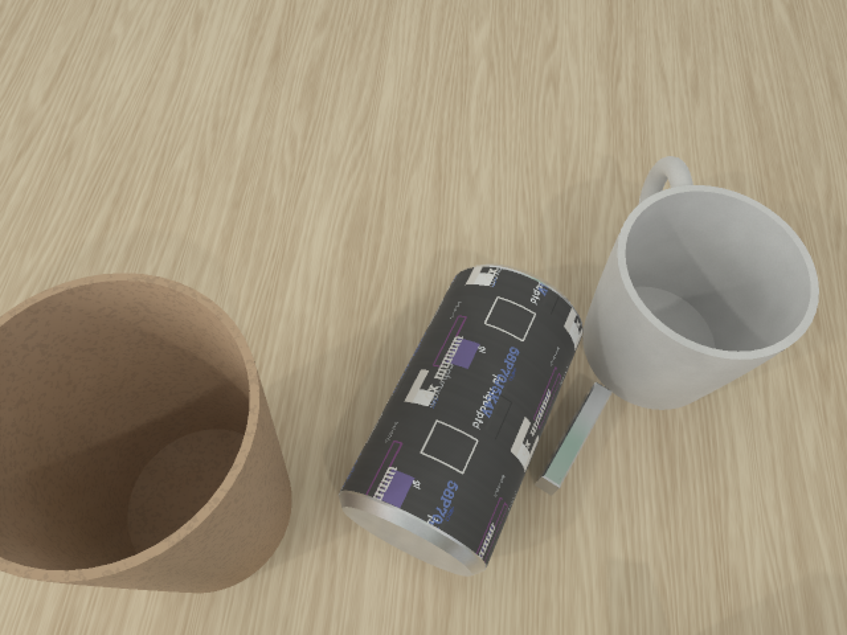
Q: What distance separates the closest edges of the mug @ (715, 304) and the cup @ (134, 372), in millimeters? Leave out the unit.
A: 148
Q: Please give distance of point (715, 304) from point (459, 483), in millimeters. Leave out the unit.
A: 179
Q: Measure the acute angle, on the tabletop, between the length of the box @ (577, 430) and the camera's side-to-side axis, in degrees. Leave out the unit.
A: 57
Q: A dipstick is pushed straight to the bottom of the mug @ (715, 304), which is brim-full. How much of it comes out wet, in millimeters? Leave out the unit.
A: 76
